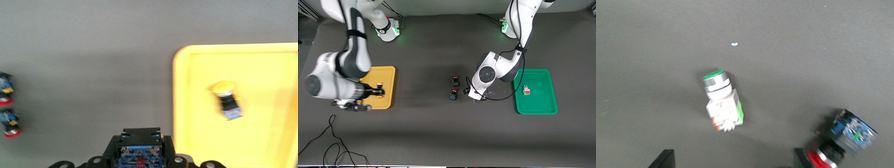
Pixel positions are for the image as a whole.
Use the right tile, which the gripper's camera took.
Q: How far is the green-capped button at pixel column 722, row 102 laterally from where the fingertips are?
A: left: 1.6 centimetres
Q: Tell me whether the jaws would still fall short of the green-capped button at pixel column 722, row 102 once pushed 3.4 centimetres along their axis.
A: yes
